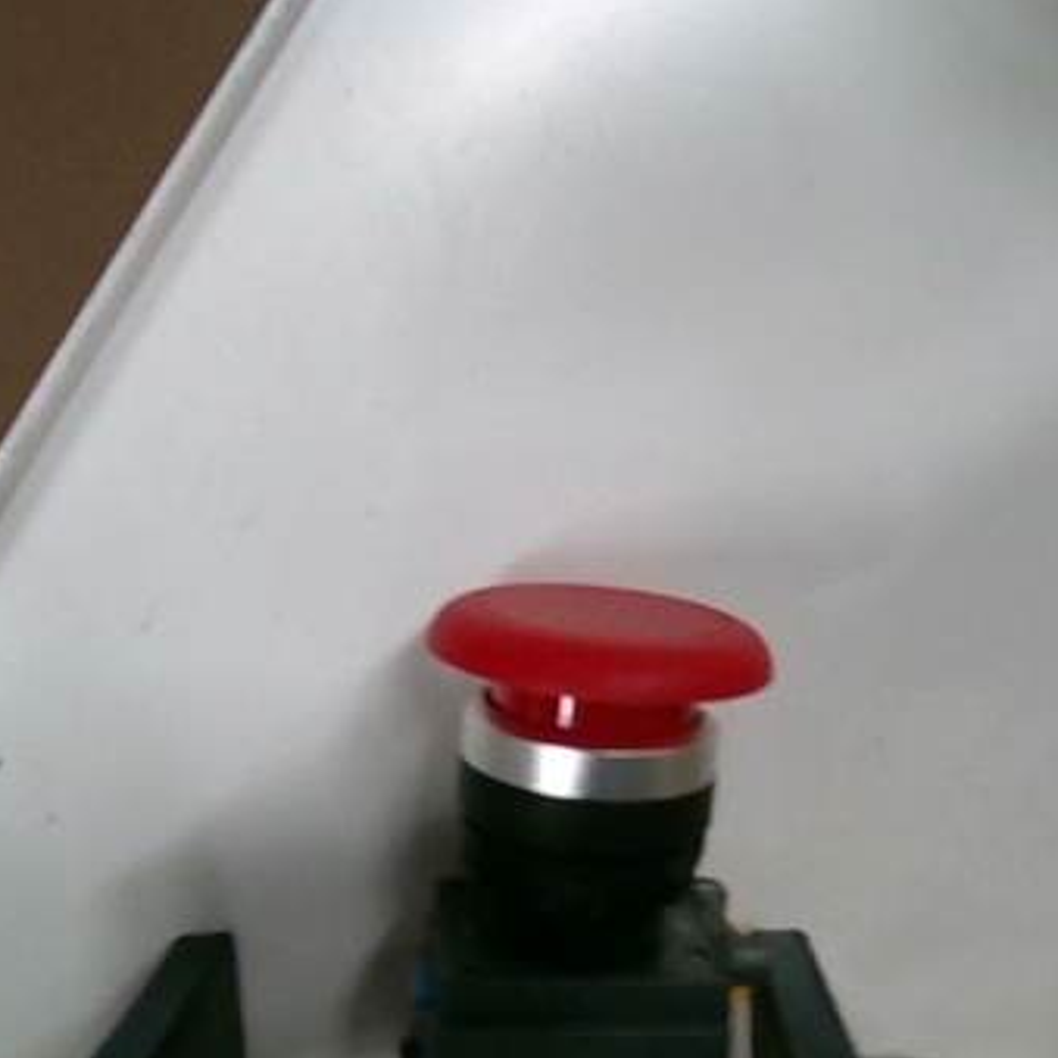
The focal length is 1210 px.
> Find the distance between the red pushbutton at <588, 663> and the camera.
13.0 centimetres, roughly.
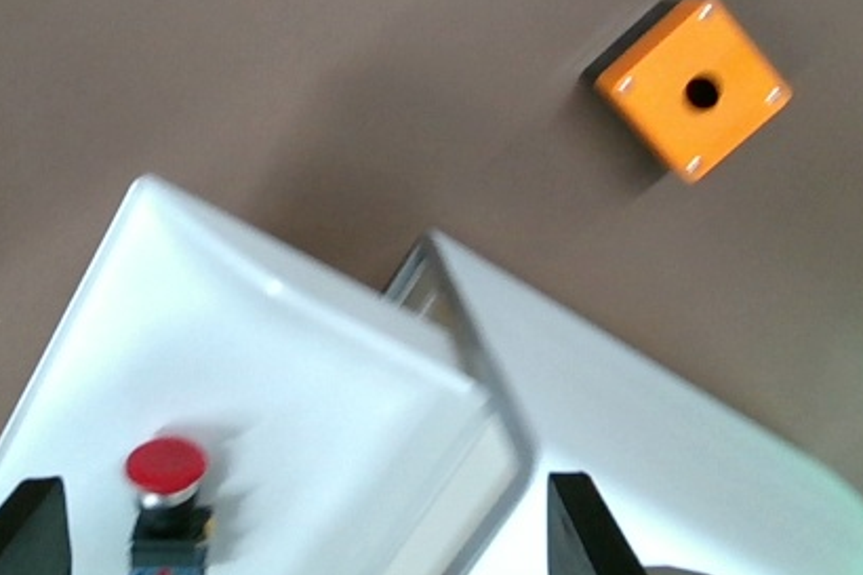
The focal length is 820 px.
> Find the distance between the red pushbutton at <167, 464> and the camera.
38.5 centimetres, roughly.
